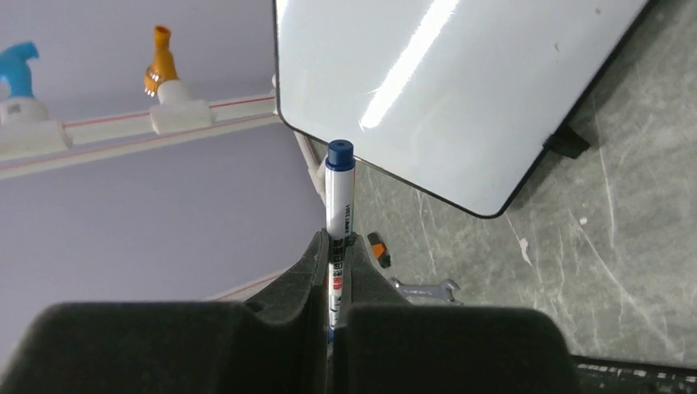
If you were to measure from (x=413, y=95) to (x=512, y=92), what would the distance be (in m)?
0.09

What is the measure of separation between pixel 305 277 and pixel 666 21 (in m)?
0.30

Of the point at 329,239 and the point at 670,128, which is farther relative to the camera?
the point at 670,128

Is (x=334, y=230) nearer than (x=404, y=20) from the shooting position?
Yes

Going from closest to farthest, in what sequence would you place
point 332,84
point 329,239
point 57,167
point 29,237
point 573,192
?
point 329,239, point 573,192, point 332,84, point 29,237, point 57,167

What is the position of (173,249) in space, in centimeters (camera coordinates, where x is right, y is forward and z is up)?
(-39.3, 77.0, -11.7)

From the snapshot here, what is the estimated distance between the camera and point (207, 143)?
87.8 centimetres

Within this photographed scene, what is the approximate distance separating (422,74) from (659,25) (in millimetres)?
172

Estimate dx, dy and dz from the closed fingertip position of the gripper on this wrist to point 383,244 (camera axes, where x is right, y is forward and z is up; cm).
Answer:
(6.2, 56.0, -7.8)

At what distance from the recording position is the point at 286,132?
37.97 inches

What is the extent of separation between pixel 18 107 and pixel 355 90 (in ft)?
1.17

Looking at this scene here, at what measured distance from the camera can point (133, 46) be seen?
0.66 metres

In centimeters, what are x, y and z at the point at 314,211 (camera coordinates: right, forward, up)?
(-10.4, 91.7, -4.1)

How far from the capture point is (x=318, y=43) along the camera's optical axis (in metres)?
0.36

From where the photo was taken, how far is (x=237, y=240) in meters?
0.82

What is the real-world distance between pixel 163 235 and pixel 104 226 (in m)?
0.11

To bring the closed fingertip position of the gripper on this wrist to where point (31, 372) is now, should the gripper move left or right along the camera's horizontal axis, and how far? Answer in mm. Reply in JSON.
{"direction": "left", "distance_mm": 22}

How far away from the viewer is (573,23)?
0.818 feet

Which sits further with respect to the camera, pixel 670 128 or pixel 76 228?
pixel 76 228

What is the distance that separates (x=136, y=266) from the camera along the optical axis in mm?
735

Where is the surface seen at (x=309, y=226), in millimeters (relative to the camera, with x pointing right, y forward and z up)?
(-114, 898, -79)

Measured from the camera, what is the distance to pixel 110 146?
769 mm

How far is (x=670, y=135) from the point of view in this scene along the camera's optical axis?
0.26 metres

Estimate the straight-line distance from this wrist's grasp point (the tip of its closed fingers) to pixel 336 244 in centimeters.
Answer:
1.9

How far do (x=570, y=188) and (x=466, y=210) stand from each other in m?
0.11

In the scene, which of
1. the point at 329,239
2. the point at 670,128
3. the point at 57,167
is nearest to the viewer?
the point at 329,239

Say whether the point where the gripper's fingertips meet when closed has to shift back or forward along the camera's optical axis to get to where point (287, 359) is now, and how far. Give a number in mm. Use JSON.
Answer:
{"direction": "back", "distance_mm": 96}
